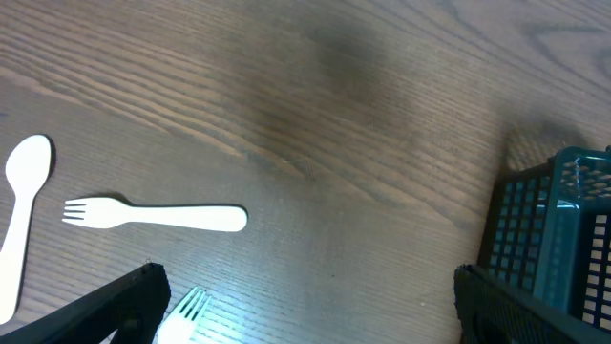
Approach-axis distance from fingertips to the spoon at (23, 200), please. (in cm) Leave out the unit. 16.0
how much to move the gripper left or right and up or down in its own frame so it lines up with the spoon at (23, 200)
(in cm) left 24.9, then down 6.8
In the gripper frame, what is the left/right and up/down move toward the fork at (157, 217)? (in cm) left 13.6, then down 8.8
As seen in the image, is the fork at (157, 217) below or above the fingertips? above
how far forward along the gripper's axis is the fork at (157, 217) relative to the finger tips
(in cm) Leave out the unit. 16.3
